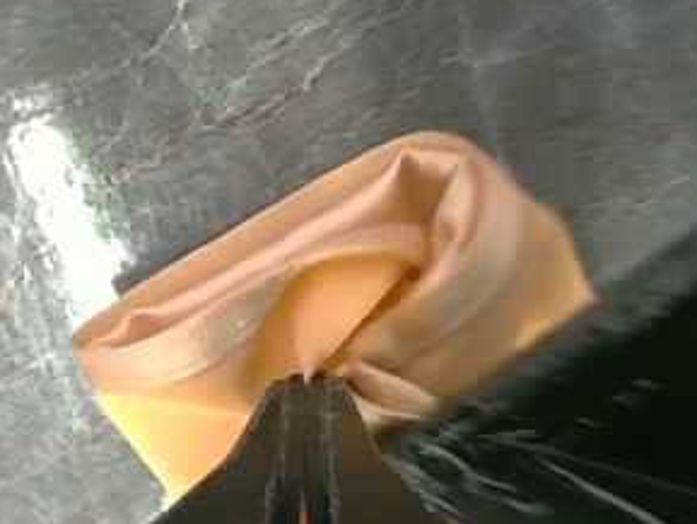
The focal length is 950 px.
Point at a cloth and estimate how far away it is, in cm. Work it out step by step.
Position in the image: (403, 274)
Endpoints: (128, 441), (536, 202)
Apparent size = √((536 − 128)² + (441 − 202)²) = 473 px
Actual size ≈ 8.0 cm
Distance from the camera = focal length × actual size ÷ apparent size = 950 × 8.0 ÷ 473 = 16.1 cm
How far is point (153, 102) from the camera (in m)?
0.173
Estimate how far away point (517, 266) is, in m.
0.155
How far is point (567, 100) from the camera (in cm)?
17.6
